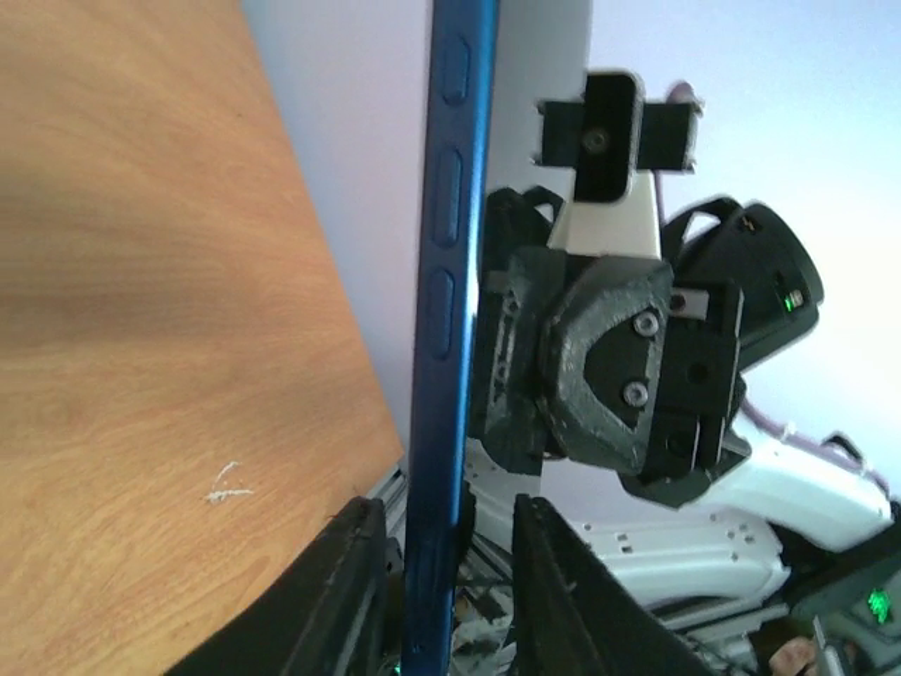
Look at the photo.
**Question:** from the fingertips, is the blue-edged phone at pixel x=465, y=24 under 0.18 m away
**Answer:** yes

